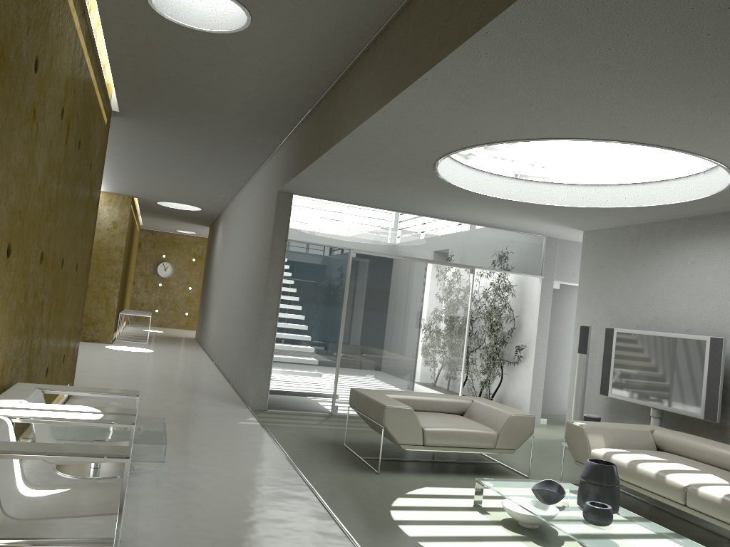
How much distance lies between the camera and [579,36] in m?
2.90

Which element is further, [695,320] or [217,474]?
[695,320]

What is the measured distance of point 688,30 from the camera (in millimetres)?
2736

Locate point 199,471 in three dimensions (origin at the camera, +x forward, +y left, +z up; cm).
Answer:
(477, 125, -149)

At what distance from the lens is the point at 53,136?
4.10m

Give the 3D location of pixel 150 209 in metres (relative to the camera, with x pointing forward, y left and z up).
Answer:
(16.01, 5.43, 1.63)

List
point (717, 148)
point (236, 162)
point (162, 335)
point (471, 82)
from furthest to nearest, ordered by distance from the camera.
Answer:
point (162, 335)
point (236, 162)
point (717, 148)
point (471, 82)

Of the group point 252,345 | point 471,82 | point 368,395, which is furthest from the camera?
point 252,345

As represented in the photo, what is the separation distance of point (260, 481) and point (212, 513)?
2.64 ft

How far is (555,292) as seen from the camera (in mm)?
9301

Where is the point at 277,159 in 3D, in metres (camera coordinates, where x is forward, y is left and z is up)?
(8.16, 1.13, 1.48)

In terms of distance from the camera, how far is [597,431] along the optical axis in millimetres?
5473

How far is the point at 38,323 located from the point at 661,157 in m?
5.22

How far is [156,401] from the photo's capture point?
750 centimetres

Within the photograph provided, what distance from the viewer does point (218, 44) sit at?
5.00 meters

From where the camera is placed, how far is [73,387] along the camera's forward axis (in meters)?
3.90

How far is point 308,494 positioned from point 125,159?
7.29 metres

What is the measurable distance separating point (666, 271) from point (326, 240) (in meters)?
3.95

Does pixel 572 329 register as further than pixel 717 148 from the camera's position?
Yes

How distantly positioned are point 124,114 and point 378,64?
4.15m

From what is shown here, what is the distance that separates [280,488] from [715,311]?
14.7ft

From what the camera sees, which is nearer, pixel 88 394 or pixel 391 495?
pixel 88 394

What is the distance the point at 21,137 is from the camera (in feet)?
10.7
